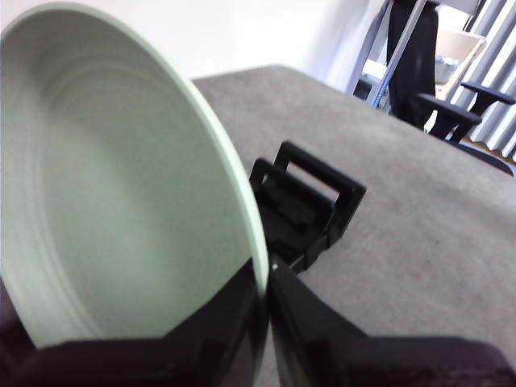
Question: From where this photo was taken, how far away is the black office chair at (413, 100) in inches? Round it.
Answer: About 54 inches.

